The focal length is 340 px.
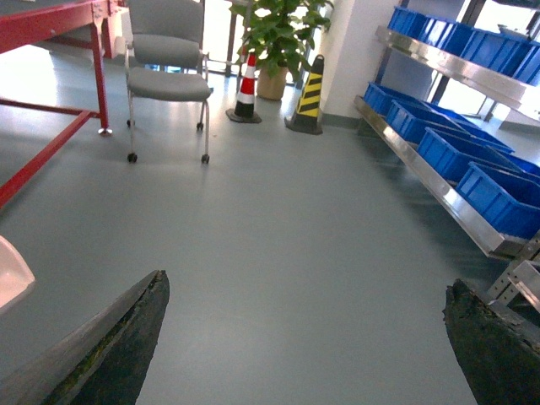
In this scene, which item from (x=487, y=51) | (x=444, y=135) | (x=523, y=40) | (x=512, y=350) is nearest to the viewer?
(x=512, y=350)

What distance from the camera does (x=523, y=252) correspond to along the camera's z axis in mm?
1437

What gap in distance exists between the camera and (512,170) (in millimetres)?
1769

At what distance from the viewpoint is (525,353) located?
70mm

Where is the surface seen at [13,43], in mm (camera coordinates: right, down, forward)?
(-951, -597, 1200)

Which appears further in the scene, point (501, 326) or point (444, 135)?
point (444, 135)

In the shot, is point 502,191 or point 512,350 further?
point 502,191

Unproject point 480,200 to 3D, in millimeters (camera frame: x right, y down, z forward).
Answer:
(998, -41, 1640)

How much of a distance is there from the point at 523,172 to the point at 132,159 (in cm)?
221.9

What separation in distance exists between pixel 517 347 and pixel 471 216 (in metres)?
1.815

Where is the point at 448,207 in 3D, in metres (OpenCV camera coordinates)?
(0.919, -0.008, 1.798)

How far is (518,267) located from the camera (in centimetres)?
139.6

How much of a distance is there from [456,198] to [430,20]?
4.113ft

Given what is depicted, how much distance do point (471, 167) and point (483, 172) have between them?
0.110m

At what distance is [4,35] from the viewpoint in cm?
115.3

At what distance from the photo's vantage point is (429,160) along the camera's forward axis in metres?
2.032

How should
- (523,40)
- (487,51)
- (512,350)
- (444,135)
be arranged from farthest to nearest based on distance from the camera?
(444,135) → (487,51) → (523,40) → (512,350)

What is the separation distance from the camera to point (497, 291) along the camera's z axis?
1582 millimetres

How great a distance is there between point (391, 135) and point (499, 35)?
3.002 ft

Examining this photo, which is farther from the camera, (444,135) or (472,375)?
(444,135)

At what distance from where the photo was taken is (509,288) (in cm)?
152.2

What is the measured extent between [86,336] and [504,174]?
2014mm

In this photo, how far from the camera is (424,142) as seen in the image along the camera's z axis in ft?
6.867
